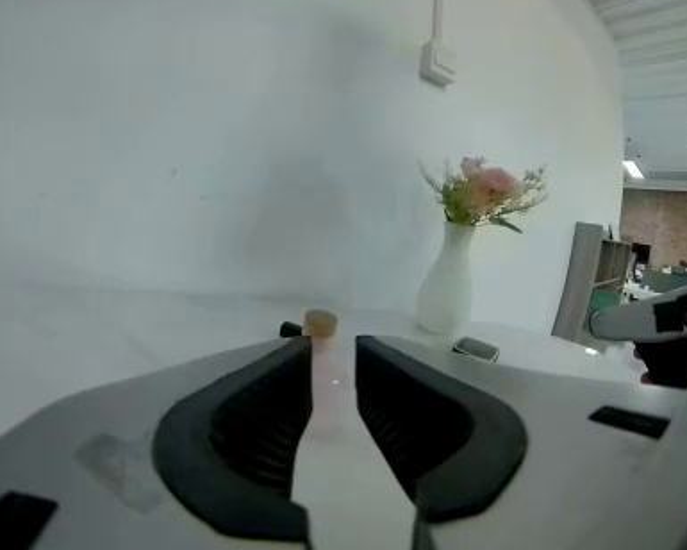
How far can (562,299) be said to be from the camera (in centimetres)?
107.8

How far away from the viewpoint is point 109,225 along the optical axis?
0.355 m

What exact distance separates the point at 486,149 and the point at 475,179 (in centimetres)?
37.2

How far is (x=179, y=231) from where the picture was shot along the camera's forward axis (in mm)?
407

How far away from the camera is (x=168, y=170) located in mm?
369

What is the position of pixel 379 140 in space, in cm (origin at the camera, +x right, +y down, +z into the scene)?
(7.7, -27.4, 50.3)

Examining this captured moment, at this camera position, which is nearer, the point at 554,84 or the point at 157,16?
the point at 157,16

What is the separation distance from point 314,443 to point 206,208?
0.379 meters

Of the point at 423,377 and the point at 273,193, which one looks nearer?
the point at 423,377

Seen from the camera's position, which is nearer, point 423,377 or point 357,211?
point 423,377

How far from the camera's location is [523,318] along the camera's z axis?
3.128 feet

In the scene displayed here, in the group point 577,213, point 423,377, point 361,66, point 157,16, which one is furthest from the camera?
point 577,213

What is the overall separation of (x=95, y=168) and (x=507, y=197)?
668 millimetres

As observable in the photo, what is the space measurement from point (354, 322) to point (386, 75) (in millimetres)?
505

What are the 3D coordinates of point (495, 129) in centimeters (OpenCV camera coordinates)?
(44.2, -39.2, 63.4)

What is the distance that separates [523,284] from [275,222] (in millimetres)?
887

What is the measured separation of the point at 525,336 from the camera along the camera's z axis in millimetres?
508

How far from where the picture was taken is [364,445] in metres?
0.237

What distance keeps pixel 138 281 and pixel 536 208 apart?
44.56 inches

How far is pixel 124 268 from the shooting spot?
0.386m

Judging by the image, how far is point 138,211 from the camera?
369 mm

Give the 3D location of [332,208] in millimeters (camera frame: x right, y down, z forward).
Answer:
(-20, -128, 508)

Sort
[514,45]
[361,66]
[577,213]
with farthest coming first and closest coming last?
[577,213]
[514,45]
[361,66]
